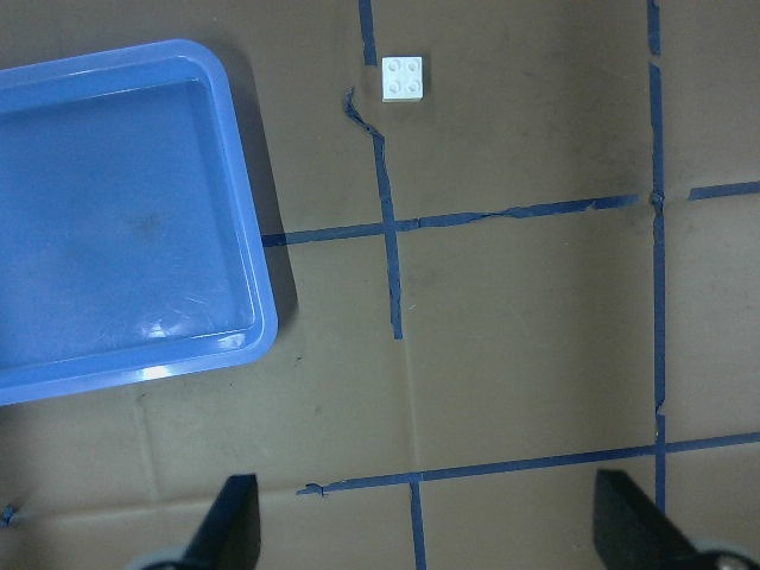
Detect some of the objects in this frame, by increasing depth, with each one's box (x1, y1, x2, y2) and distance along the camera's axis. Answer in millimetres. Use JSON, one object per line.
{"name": "white toy brick", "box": [382, 57, 423, 102], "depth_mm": 438}
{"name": "blue plastic tray", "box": [0, 40, 277, 404], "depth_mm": 479}

